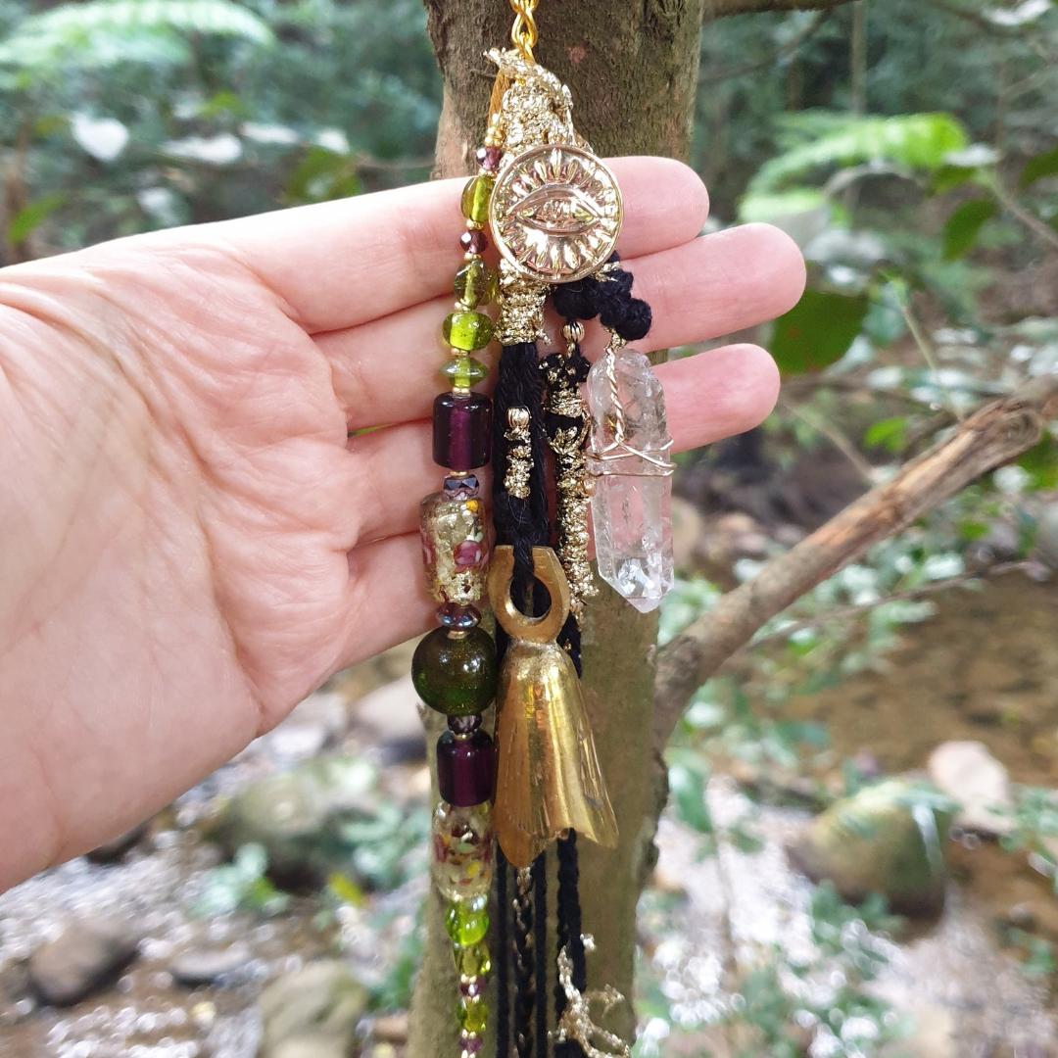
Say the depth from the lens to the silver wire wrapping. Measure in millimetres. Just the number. 195
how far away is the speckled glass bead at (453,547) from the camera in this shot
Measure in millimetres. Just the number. 192
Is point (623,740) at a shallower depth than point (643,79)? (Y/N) N
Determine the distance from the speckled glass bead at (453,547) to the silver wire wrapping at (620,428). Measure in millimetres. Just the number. 33
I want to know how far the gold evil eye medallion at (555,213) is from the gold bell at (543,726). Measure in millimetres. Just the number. 80
